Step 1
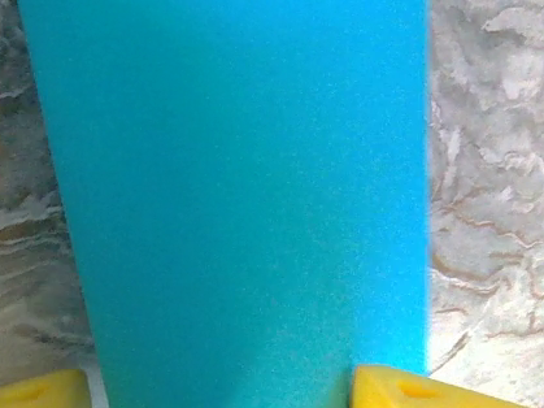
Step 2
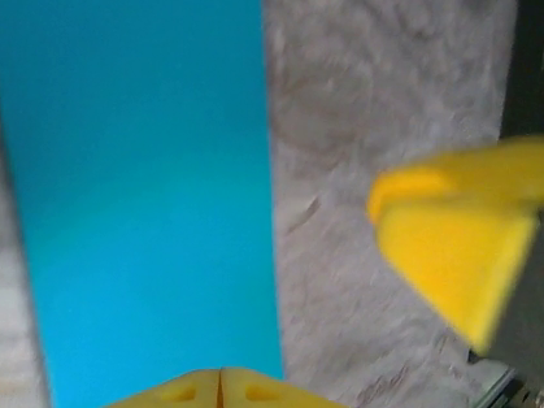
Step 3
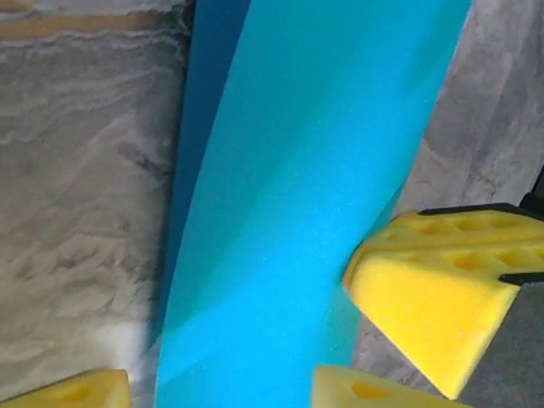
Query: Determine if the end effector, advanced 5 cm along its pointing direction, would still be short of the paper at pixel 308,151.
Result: no
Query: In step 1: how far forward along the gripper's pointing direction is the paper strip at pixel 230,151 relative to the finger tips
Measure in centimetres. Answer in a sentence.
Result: I'd say 1.0 cm.
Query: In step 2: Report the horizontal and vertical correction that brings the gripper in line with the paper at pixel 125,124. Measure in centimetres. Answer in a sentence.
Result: Move 2.8 cm to the left and 2.7 cm up to align with the paper at pixel 125,124.
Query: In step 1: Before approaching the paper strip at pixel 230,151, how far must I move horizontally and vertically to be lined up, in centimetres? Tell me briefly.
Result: Roughly 0.2 cm to the right and 4.3 cm up.
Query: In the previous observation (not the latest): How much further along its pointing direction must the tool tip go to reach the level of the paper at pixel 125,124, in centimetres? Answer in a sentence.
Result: It's 7.9 cm.
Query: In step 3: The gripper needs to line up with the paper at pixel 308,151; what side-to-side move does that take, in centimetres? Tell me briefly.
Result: Looks like 1.9 cm to the right.
